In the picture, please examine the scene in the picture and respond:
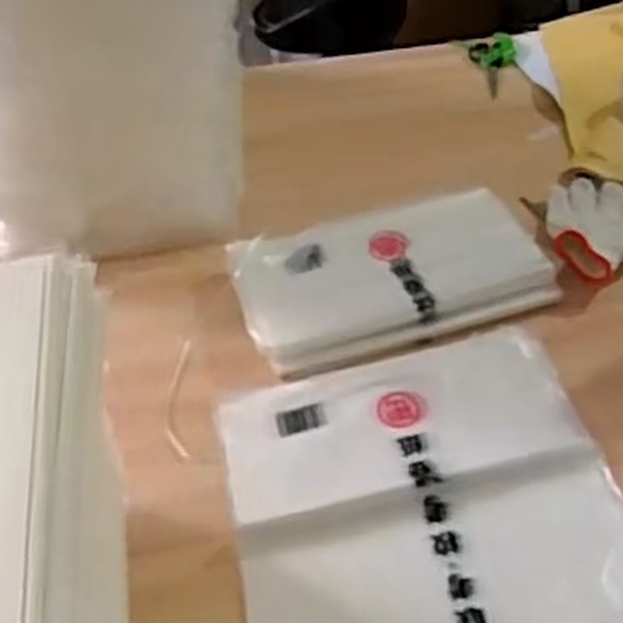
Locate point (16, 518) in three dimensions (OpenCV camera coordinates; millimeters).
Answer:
(-134, 94, 482)

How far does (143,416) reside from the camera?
2.958ft

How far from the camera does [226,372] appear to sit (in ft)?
3.08

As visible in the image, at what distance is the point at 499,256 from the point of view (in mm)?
955

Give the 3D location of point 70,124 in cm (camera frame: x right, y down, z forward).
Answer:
(-23.6, -18.5, 98.8)

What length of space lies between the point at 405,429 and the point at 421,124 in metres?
0.56

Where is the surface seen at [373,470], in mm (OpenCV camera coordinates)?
(51, 127, 818)

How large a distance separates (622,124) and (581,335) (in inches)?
13.59

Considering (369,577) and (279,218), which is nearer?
(369,577)

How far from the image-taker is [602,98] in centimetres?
119.7

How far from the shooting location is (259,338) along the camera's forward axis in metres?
0.93

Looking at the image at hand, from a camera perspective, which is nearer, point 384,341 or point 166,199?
point 384,341

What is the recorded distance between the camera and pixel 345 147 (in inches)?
49.91

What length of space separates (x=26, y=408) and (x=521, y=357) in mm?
487

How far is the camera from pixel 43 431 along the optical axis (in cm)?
52.7

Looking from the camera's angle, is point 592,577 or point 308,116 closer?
point 592,577

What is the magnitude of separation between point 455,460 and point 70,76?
509mm

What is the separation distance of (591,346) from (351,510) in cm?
29.2

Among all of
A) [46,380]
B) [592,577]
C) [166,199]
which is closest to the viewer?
[46,380]

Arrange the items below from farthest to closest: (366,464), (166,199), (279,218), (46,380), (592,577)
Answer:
(279,218) > (166,199) > (366,464) > (592,577) > (46,380)

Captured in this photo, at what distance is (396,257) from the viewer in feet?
3.23

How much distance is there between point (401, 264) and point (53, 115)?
1.217 ft

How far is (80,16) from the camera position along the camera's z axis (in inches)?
36.07
